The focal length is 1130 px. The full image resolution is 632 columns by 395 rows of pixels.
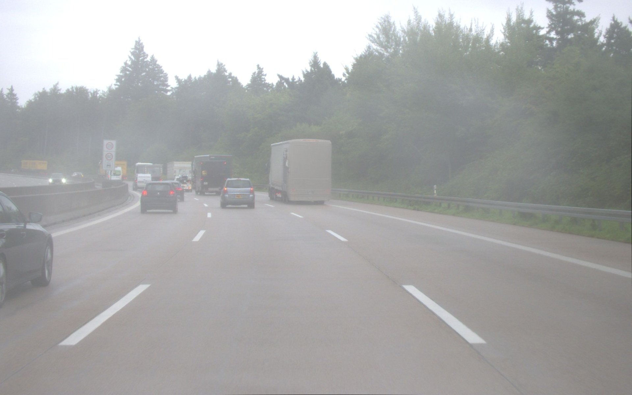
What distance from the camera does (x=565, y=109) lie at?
53.3m

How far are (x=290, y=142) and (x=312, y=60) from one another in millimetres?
5058

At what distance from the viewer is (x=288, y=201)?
67667 millimetres

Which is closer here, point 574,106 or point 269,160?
point 574,106

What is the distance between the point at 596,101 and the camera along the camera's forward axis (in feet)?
163

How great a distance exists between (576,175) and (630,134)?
2.68 m

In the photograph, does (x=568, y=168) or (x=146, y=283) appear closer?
(x=146, y=283)

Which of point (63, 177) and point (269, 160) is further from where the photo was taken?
point (269, 160)

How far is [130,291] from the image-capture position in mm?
15211

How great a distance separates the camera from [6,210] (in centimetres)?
1060

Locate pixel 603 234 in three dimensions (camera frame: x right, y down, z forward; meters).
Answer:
(7.86, 1.10, 30.63)

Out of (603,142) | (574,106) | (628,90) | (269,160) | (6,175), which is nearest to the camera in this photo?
(6,175)

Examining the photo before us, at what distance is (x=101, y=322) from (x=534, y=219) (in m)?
29.0

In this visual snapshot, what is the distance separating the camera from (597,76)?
58.1 meters

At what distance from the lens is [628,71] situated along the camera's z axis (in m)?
52.8

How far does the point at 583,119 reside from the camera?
1927 inches

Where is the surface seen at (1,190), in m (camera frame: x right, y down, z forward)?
(-2.99, -0.03, 10.79)

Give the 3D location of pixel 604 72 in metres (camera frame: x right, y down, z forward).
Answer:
(14.78, -6.13, 57.42)

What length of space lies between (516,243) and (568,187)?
71.6 feet

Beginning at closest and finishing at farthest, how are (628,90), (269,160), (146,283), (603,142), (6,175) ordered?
(6,175) < (146,283) < (603,142) < (628,90) < (269,160)

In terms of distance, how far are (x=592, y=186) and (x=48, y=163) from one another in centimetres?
3728

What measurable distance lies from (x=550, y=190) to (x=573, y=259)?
94.3 feet

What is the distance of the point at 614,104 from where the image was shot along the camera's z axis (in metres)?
48.8
